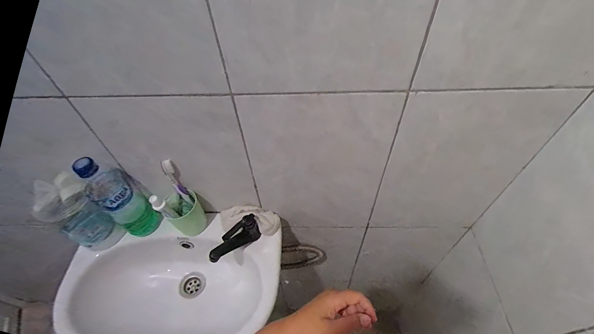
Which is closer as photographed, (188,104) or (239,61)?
(239,61)

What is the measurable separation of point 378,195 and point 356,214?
0.084 m

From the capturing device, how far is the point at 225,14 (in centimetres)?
32.2

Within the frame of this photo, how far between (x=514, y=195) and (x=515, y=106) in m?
0.216

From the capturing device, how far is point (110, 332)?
62.9cm

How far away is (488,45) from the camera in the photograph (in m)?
0.342

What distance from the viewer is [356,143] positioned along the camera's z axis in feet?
1.565

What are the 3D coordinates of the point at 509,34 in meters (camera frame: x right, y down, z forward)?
(0.247, -0.154, 0.331)

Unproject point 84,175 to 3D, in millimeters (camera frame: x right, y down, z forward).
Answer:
(-375, 15, 503)

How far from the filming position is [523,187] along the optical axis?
513 mm

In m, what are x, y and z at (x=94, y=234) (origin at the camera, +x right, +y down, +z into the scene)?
(-0.429, 0.144, 0.605)

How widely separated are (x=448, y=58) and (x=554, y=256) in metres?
0.368

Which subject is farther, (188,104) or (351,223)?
(351,223)

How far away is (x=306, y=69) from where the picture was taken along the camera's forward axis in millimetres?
369

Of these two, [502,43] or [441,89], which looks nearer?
[502,43]

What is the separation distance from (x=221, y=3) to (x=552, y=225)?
581 millimetres

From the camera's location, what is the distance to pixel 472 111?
0.412 metres

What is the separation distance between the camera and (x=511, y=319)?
550mm

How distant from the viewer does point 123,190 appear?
1.810 feet

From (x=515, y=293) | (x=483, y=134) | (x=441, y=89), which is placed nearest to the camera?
(x=441, y=89)

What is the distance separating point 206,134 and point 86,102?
20.4 centimetres

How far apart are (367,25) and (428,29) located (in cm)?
7.1

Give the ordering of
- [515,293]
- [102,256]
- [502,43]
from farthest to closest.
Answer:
1. [102,256]
2. [515,293]
3. [502,43]
